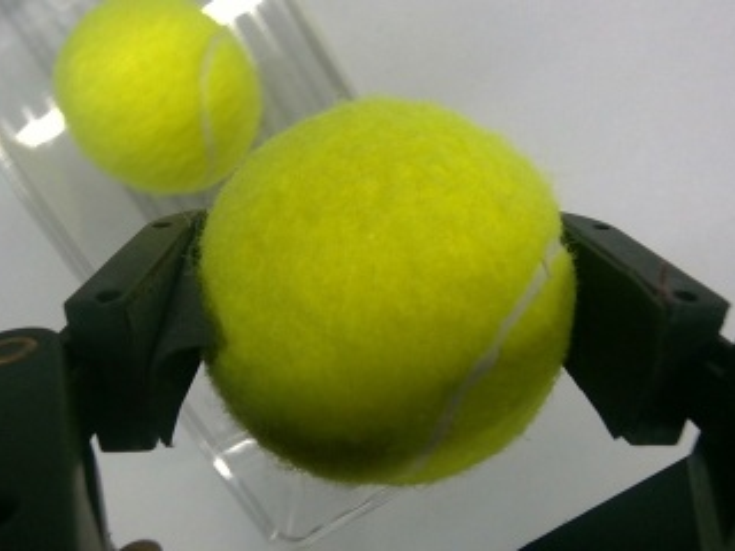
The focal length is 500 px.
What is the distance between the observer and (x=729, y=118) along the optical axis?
230mm

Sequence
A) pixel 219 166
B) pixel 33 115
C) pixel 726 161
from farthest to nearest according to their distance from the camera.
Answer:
pixel 726 161, pixel 33 115, pixel 219 166

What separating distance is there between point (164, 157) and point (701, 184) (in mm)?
234

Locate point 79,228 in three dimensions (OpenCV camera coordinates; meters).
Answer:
(-0.129, -0.021, 0.218)

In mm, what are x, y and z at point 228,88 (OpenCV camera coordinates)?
(-49, -65, 172)

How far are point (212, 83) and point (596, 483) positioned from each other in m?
0.257

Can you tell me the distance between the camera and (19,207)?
0.214m

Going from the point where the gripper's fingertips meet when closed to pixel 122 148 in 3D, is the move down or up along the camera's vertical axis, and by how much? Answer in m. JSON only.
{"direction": "up", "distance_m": 0.038}

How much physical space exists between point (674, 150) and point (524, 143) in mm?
70

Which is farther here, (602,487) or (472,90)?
(602,487)

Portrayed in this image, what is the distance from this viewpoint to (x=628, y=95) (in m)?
0.225

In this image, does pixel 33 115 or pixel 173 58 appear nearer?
pixel 173 58

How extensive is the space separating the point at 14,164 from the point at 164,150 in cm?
9.5

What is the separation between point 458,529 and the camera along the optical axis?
10.05 inches

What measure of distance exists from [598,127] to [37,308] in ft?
0.878

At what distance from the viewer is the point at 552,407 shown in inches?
9.74

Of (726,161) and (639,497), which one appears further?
(639,497)

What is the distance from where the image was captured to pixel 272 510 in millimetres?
246

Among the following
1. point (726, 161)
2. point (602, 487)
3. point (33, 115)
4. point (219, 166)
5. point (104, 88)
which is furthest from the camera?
point (602, 487)

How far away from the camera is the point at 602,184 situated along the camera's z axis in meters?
0.231

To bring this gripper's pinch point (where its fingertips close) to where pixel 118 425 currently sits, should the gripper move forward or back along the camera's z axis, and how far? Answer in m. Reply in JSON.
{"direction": "back", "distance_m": 0.032}

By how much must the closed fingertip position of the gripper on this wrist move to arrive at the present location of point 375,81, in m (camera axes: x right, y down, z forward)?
(0.002, -0.080, 0.109)

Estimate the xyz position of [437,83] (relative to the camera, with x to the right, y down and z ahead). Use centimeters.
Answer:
(3.0, -8.4, 21.9)

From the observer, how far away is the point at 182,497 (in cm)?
24.3

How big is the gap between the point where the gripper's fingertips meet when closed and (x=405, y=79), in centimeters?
13.7

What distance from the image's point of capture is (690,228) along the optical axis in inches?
9.36

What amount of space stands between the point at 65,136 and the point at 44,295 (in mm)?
72
